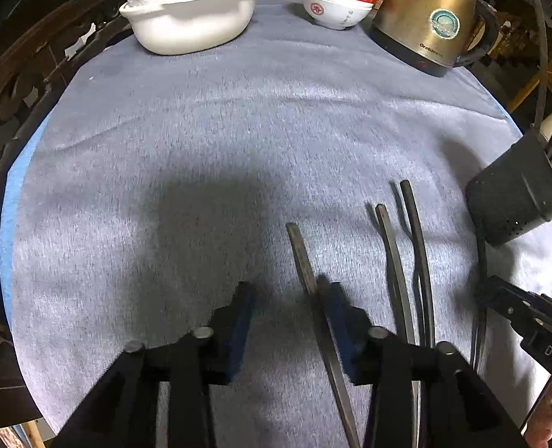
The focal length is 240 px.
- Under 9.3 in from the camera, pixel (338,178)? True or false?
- True.
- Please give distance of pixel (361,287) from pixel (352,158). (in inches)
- 3.8 in.
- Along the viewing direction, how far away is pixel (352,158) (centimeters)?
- 16.9 cm.
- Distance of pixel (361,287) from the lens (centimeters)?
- 13.4 cm.
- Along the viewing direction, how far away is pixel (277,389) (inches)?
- 4.3 in.
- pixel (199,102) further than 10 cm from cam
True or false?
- True.
